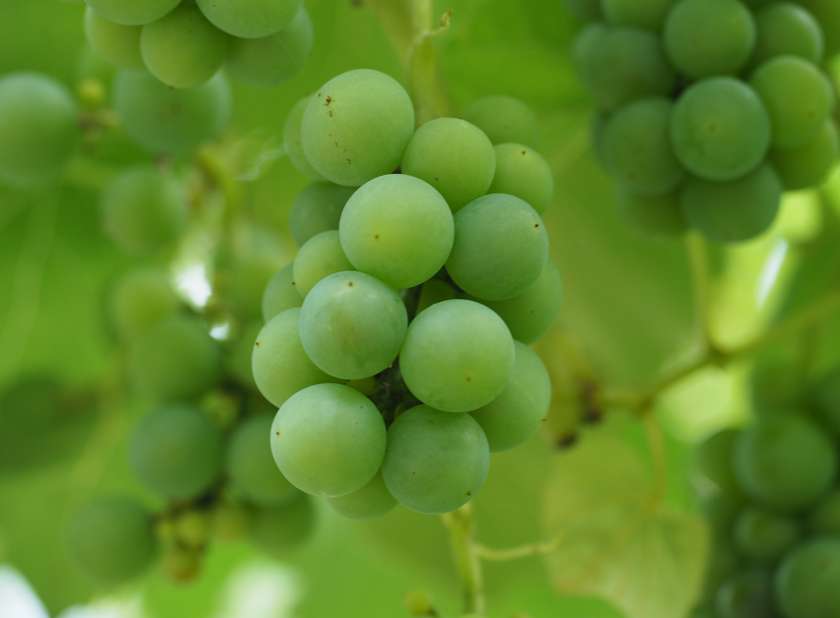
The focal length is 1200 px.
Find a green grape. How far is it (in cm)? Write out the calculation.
Position in the image: (170, 111)
Edge pixels: (113, 106), (229, 116)
Span in the image = √((229 - 113)² + (116 - 106)²) = 116 px
Actual span ≈ 1.9 cm
Distance = focal length × actual span / span in the image = 1200 × 1.9 / 116 = 19.7 cm
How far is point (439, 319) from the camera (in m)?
0.133
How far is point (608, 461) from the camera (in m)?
0.220
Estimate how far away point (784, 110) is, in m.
0.184
